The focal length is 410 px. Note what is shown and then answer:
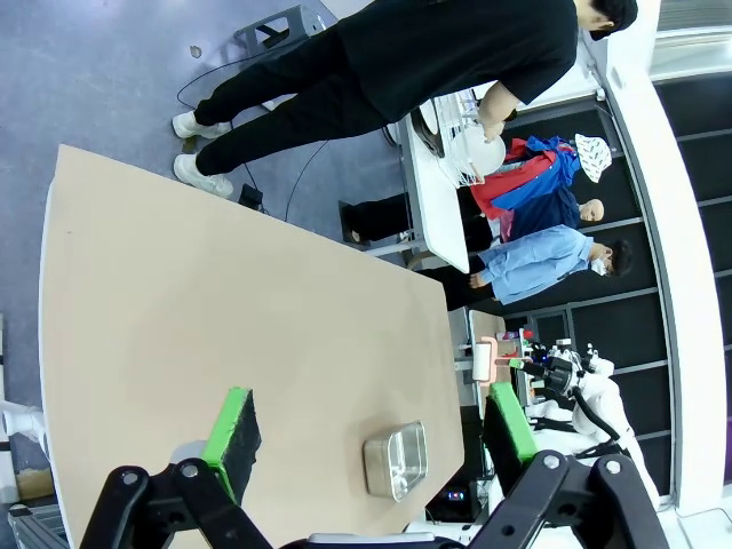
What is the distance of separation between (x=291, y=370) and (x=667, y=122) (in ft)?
17.403

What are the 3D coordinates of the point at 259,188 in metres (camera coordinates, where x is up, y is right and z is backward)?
(0.442, -0.503, -1.899)

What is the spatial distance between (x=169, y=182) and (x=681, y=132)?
5.502 m

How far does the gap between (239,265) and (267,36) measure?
6.740 feet

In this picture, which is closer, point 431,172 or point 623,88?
point 431,172

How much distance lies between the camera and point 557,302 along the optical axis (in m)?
4.530

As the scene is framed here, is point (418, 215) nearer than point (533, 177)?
Yes

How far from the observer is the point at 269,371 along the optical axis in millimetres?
520

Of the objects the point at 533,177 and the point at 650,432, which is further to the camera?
the point at 650,432

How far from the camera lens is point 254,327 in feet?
1.668

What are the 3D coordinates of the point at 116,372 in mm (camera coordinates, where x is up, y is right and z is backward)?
(-83, -226, -324)

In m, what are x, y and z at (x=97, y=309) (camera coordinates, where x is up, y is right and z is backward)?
(-0.025, -0.239, -0.319)

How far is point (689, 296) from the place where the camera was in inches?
141.09

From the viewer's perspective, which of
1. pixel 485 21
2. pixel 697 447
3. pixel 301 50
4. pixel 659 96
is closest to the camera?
pixel 485 21

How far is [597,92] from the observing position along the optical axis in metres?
4.280

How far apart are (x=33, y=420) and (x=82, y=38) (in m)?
1.381

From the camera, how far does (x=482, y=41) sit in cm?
92.2

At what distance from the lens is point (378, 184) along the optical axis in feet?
10.632

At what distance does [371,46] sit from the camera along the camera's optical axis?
3.340ft

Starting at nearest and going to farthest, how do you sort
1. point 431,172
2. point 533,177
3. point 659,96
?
point 431,172, point 533,177, point 659,96

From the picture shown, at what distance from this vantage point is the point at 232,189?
1.713 metres

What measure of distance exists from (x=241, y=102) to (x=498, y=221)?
1561 millimetres

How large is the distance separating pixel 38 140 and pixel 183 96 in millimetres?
721
